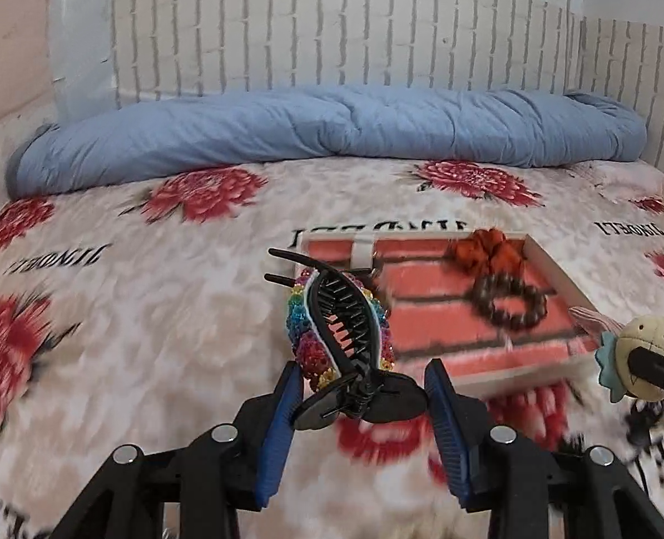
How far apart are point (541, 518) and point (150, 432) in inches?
11.21

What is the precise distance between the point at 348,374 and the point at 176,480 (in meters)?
0.065

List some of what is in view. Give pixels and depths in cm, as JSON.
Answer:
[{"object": "floral bedspread", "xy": [85, 376], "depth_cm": 27.3}, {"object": "rolled blue duvet", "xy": [335, 126], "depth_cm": 74.6}]

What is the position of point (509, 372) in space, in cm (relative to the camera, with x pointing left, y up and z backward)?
(-14.3, -8.4, -24.5)

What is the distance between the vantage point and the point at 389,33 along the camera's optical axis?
0.971 m

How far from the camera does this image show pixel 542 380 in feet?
0.855

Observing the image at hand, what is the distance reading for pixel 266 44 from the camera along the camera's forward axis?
0.959m

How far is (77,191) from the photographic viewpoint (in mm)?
726

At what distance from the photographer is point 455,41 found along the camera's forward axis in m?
0.993

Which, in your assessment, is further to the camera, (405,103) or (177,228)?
(405,103)

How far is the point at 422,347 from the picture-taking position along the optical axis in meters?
0.314

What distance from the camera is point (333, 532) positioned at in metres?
0.180

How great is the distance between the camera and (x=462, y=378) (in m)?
0.244

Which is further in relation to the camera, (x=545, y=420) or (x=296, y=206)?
(x=296, y=206)

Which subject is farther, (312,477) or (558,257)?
(558,257)

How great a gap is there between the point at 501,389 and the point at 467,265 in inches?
7.30

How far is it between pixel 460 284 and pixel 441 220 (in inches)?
6.58

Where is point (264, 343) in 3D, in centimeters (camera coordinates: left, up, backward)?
(6.6, -7.1, -32.4)
